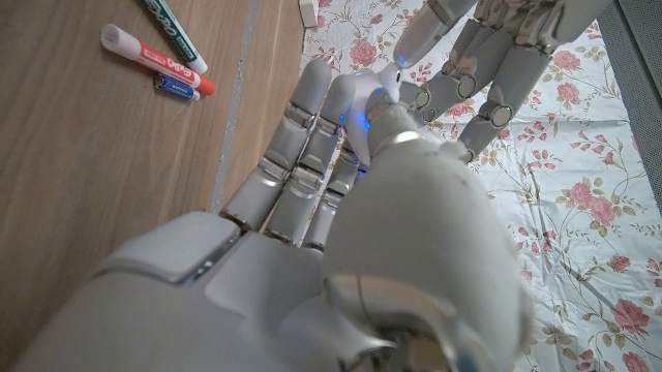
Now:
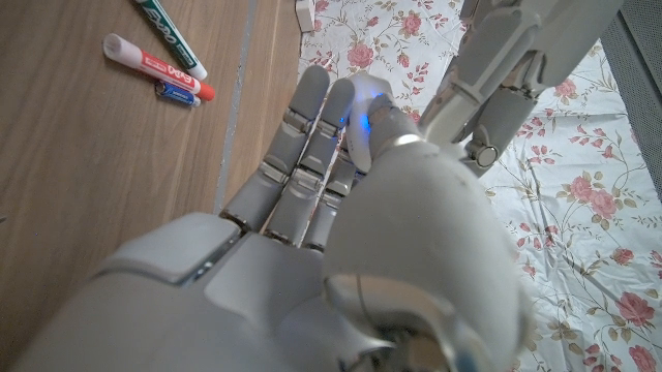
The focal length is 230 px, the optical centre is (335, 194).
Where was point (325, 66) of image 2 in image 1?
[327, 63]
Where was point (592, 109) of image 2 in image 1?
[594, 114]
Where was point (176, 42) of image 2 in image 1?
[176, 35]
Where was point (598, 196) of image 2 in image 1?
[597, 203]
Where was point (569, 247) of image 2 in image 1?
[566, 253]
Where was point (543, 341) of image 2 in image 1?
[538, 345]
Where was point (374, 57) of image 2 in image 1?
[378, 55]
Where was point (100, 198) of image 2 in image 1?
[95, 193]
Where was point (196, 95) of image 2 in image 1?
[195, 89]
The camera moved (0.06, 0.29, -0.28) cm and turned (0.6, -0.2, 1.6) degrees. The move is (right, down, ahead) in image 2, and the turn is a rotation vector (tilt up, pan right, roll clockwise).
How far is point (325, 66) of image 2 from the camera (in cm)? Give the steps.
In image 1: (327, 63)
Lens distortion: small, but non-square pixels can throw off triangulation
Depth by eye ≈ 71.9 cm
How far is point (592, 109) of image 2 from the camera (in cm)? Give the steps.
In image 1: (594, 114)
Lens distortion: small, but non-square pixels can throw off triangulation
Depth by eye ≈ 57.7 cm
